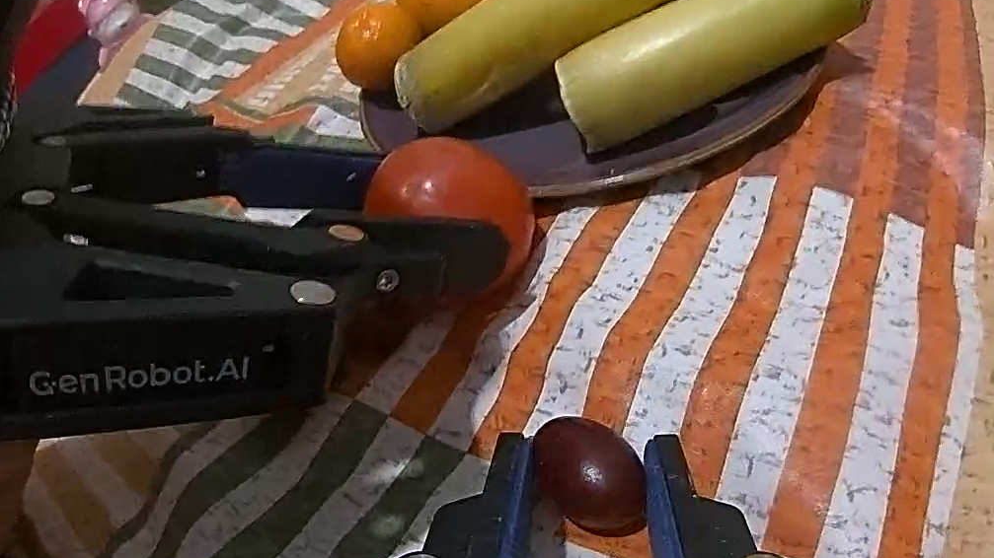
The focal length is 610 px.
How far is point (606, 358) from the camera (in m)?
0.144
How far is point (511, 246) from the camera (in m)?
0.159
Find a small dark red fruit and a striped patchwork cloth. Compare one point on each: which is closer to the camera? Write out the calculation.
Small dark red fruit: pixel (590, 472), depth ≈ 11.7 cm
Striped patchwork cloth: pixel (944, 266), depth ≈ 15.5 cm
Compare the depths: 11.7 < 15.5
Closer to the camera: small dark red fruit
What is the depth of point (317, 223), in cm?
11.0
